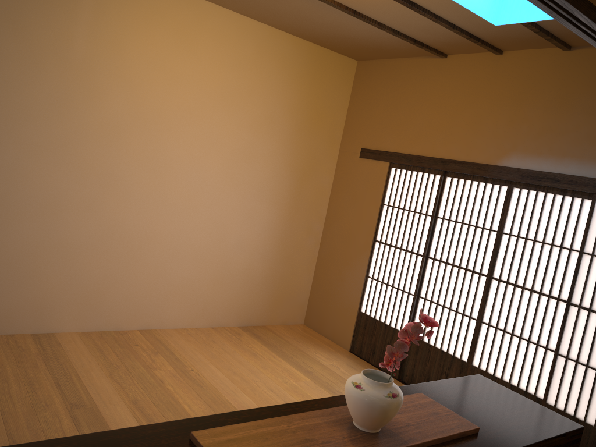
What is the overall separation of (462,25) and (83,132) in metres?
3.10

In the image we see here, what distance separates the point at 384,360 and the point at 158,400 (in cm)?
241

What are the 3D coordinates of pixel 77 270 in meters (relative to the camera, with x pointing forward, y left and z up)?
(4.37, 1.87, -0.53)

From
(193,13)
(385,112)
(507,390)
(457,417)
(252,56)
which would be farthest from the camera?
(385,112)

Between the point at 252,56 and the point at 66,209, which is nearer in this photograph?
the point at 66,209

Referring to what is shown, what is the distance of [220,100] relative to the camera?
4.87m

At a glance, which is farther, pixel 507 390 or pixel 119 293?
pixel 119 293

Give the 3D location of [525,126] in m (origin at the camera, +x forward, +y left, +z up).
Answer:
(4.12, -1.81, 0.66)

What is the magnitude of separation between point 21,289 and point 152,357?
46.3 inches

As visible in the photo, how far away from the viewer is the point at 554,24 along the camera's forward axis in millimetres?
3510

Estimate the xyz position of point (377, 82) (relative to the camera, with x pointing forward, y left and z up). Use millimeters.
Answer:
(5480, -844, 1334)

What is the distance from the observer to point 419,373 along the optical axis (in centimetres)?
471

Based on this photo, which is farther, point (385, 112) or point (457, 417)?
point (385, 112)

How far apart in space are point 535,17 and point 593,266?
11.8ft

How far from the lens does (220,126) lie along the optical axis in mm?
4915

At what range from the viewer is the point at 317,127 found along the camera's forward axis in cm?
560

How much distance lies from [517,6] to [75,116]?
3283 mm

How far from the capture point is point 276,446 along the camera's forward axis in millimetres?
1435

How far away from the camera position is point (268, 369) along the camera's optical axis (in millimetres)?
4483

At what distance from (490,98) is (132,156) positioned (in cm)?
311

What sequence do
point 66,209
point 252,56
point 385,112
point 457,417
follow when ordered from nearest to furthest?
point 457,417 → point 66,209 → point 252,56 → point 385,112

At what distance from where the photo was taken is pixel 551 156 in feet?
12.9

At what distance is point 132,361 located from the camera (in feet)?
13.4
